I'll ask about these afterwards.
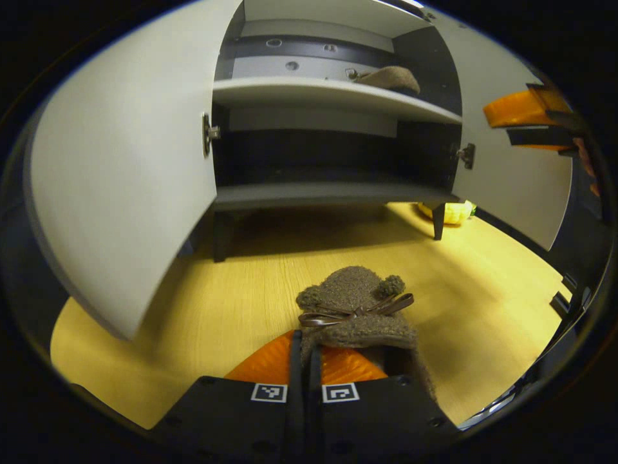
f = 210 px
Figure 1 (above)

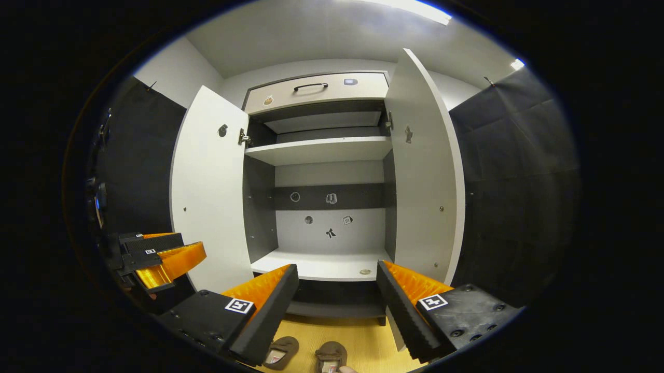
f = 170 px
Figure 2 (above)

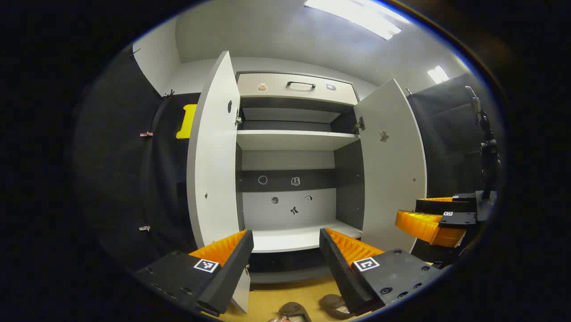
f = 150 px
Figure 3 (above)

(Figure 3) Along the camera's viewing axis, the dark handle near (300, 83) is 57 cm out.
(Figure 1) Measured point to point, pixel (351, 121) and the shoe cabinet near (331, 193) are 35 cm apart.
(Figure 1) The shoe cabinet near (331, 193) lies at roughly 30 cm from the camera.
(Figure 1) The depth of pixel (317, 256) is 35 cm.
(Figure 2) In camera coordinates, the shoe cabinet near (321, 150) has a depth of 55 cm.
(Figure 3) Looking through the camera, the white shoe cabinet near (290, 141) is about 59 cm away.
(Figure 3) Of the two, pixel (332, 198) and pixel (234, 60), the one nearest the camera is pixel (332, 198).
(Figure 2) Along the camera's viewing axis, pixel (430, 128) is 22 cm out.
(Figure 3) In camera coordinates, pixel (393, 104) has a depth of 33 cm.
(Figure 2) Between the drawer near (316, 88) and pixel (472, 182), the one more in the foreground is the drawer near (316, 88).
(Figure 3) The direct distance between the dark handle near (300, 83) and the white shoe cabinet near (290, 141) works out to 31 cm.
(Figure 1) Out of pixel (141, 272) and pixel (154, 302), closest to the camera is pixel (141, 272).
